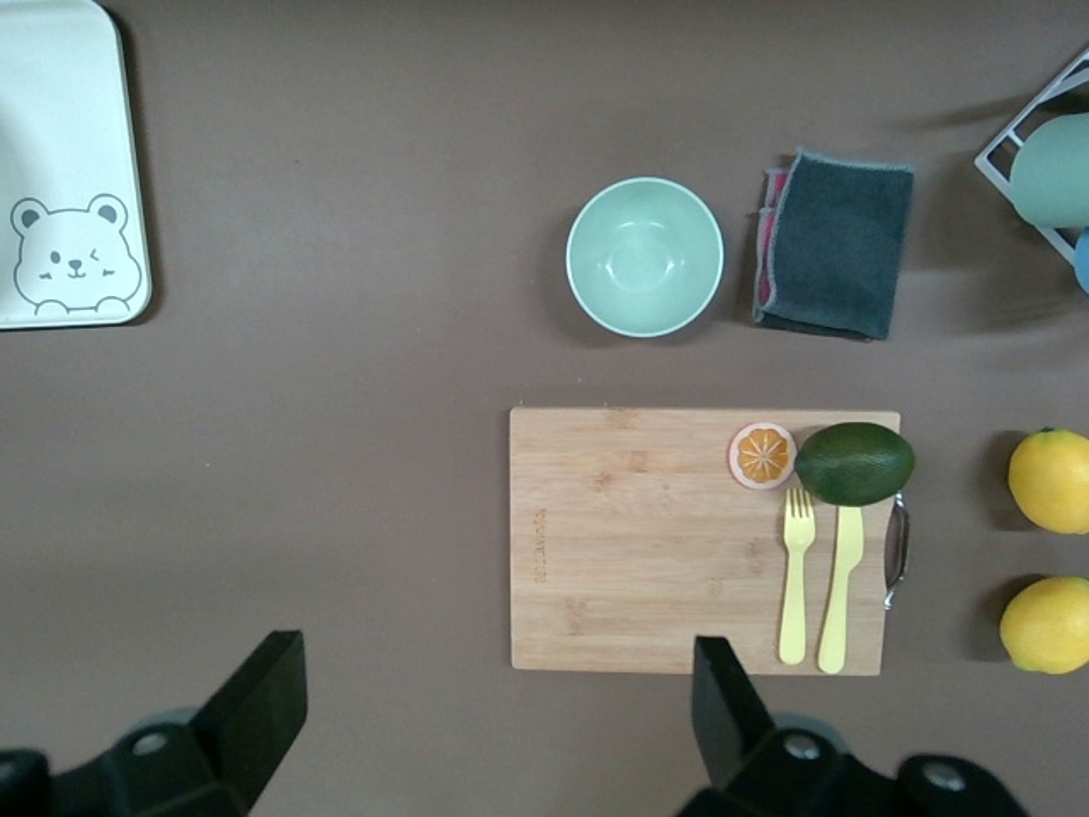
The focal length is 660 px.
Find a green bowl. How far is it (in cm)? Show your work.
Position in the image: (644, 242)
Edges: (645, 177), (645, 336)
Size in pixels = 336 − 177 = 159 px
Actual size ≈ 12.1 cm
Distance from the camera = focal length × actual size ÷ size in pixels = 660 × 12.1 ÷ 159 = 50.2 cm
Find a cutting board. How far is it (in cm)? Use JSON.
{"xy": [644, 552], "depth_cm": 57.4}
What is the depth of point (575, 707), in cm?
61.1
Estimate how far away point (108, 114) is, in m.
0.56
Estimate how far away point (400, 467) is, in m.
0.59
